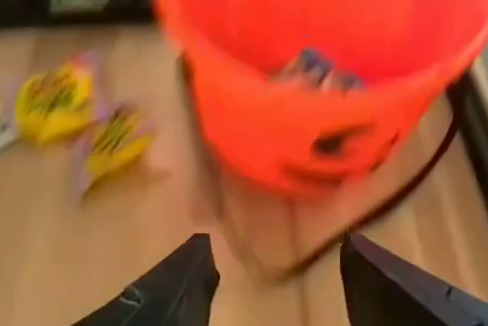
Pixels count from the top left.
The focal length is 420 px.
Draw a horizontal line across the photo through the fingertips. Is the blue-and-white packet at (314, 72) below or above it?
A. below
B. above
B
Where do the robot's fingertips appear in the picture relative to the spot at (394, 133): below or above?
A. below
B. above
A
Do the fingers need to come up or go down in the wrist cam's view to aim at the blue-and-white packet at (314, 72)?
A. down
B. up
B
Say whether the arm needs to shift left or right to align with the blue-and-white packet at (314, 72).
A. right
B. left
A
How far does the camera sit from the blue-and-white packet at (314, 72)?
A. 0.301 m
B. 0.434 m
A
